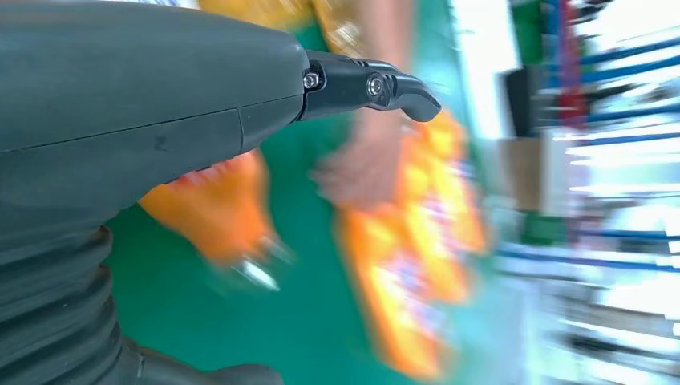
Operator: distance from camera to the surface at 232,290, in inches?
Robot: Somewhere near 11.5in.
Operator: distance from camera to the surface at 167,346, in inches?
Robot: Somewhere near 9.6in.
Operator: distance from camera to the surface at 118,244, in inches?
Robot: Somewhere near 8.6in.
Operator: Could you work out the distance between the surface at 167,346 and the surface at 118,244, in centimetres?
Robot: My estimate is 8.3cm.
